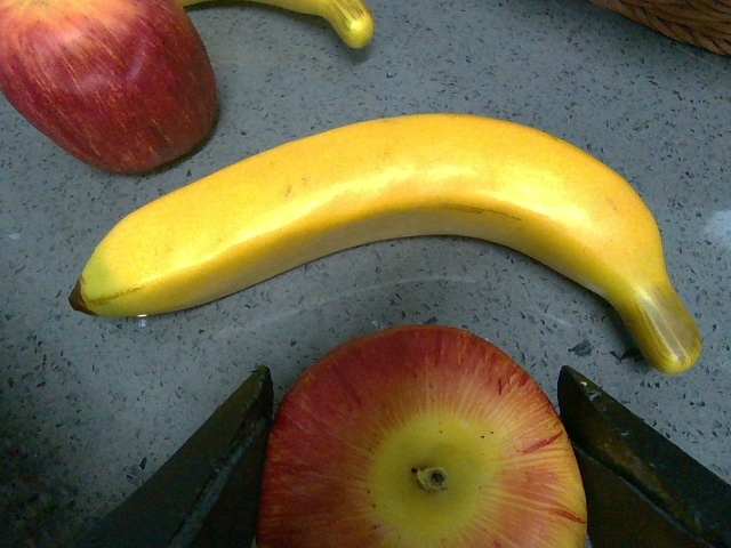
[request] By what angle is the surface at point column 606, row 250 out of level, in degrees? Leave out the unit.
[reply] 36
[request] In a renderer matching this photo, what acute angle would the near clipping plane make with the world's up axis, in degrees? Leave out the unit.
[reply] 65
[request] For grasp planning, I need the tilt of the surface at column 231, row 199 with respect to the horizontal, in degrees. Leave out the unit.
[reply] 9
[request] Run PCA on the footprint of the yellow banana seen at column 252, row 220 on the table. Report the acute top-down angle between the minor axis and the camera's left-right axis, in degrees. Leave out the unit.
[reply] 82
